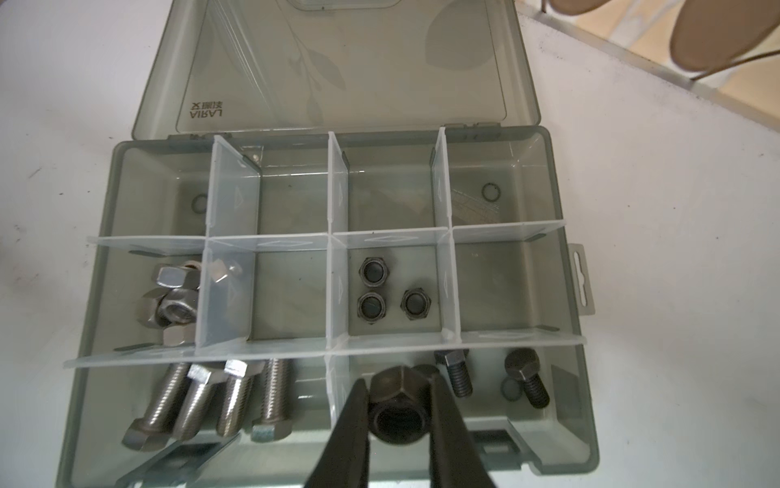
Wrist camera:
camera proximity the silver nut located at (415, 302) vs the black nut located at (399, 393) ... the black nut
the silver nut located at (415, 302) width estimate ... 0.02 m
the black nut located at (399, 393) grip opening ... 0.02 m
